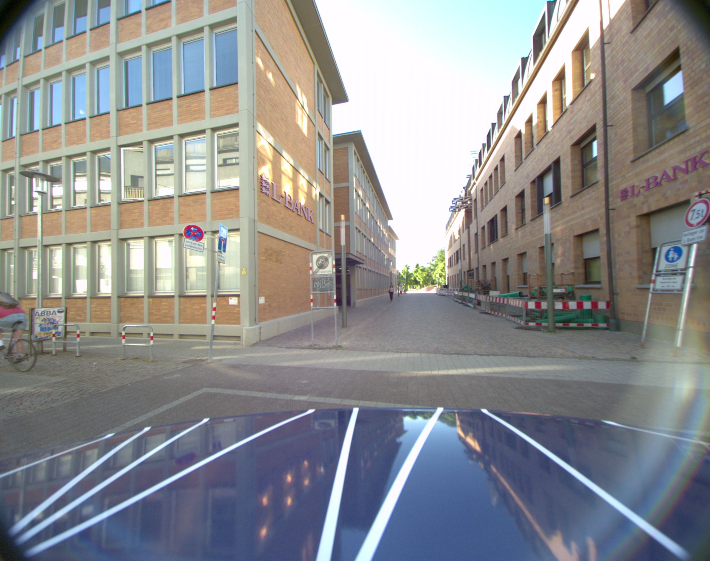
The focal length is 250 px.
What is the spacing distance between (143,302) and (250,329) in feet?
13.3

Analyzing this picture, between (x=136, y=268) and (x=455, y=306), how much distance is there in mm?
18794

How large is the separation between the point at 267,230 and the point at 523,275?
15668mm

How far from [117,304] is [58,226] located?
403 centimetres

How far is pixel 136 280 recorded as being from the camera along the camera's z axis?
334 inches

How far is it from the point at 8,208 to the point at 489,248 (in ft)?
94.6

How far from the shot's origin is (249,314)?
733cm

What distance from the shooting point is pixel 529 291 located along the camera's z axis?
10115 mm

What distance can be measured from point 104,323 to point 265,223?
6597 mm

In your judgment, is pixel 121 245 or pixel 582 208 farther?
pixel 582 208

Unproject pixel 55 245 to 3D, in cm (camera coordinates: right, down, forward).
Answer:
(-1101, -137, 913)

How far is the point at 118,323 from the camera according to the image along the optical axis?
8450 millimetres

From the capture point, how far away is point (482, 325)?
10.4 metres

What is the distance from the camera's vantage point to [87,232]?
881 cm

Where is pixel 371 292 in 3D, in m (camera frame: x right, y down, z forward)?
(1.55, 0.99, 26.46)

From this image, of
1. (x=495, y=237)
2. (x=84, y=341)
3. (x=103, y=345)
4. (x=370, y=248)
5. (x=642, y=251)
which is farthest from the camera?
(x=370, y=248)

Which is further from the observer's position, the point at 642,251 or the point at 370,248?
the point at 370,248

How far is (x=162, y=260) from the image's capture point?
27.0 ft

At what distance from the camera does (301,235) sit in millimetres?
10916

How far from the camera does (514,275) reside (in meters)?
16.7

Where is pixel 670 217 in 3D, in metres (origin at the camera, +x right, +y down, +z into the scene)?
(8.38, -1.75, 6.65)

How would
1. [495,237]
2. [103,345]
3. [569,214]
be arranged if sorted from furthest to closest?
[495,237], [569,214], [103,345]
